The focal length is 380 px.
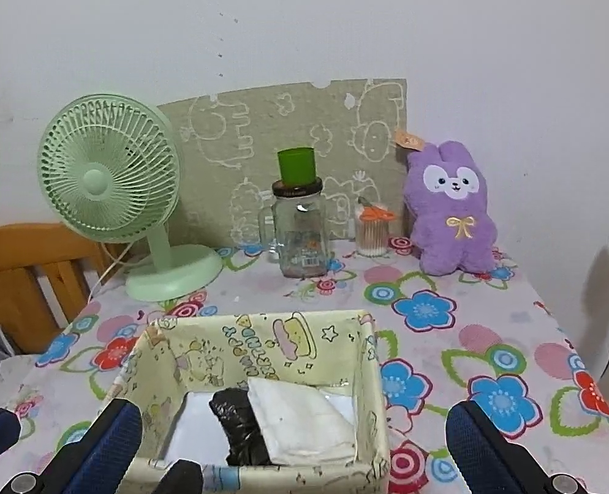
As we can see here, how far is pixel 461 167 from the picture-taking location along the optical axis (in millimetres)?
551

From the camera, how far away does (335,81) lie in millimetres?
575

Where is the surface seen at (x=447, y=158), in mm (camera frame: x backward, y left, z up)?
(-566, -228, 147)

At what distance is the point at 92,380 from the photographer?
38.1 cm

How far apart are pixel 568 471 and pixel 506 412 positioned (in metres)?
0.09

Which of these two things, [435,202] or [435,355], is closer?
[435,355]

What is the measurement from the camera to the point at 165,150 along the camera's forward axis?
17.36 inches

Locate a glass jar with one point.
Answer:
(299,232)

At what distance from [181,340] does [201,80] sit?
0.46 meters

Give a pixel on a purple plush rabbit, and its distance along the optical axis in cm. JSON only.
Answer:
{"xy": [454, 215], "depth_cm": 51.7}

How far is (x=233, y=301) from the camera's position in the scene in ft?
1.71

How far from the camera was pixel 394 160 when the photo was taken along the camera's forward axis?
0.62m

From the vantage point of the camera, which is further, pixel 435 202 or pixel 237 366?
pixel 435 202

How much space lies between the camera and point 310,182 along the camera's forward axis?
51.6 cm

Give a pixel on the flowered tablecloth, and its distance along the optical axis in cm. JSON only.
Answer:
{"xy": [480, 330], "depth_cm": 40.4}

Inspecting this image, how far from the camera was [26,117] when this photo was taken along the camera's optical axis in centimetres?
60.0

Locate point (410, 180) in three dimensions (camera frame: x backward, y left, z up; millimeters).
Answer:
(-569, -165, 107)

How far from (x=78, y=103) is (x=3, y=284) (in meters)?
0.66

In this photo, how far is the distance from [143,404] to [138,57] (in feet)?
1.90

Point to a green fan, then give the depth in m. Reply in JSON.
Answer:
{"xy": [111, 183], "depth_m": 0.424}
